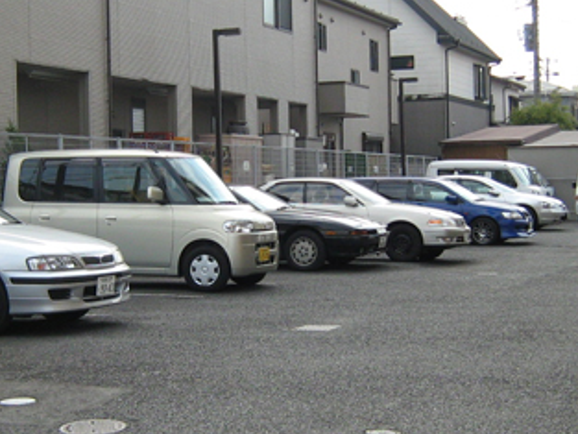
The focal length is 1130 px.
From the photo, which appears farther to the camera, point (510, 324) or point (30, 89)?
point (30, 89)

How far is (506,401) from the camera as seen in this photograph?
7.93 m

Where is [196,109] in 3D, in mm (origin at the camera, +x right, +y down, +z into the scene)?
(-2875, -3330, 35416)

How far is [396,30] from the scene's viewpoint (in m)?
52.1

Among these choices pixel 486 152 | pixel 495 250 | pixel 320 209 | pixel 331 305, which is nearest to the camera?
pixel 331 305

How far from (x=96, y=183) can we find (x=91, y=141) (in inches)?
384

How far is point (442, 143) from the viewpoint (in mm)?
49396

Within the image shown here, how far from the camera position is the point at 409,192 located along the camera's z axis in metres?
25.0

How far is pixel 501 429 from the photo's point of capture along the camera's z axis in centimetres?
711

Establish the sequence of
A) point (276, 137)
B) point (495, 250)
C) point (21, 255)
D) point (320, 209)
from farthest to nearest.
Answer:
point (276, 137) > point (495, 250) > point (320, 209) > point (21, 255)

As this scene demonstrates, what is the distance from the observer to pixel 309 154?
3399 centimetres

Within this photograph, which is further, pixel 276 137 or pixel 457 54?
pixel 457 54

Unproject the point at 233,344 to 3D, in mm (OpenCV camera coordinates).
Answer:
(-521, 1198, 10628)

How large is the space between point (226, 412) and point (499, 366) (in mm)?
2674

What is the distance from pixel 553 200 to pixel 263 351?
2456cm

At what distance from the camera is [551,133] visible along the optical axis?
169 ft

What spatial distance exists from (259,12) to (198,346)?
2568cm

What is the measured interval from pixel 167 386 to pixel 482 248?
56.7 feet

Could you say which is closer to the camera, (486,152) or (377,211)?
(377,211)

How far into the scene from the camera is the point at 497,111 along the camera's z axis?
204ft

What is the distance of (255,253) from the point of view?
613 inches

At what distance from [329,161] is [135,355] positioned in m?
26.5

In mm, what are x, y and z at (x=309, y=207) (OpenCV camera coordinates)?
(366, -164, 20456)
